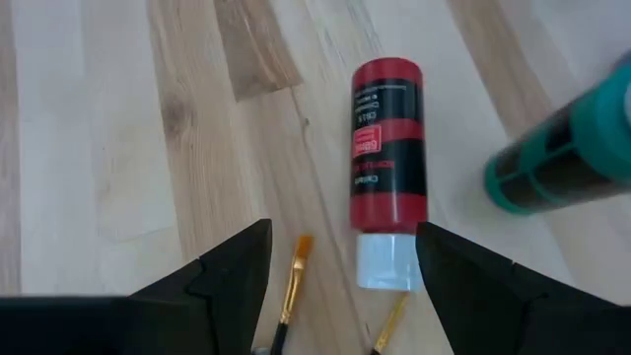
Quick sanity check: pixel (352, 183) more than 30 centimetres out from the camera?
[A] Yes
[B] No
B
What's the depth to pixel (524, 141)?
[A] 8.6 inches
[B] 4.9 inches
B
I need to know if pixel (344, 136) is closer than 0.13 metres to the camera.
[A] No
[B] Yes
A
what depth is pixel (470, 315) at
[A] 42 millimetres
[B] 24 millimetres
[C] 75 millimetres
C
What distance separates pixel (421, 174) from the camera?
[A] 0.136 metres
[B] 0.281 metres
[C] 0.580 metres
A
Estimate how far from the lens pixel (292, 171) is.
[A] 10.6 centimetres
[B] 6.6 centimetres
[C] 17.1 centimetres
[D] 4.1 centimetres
C
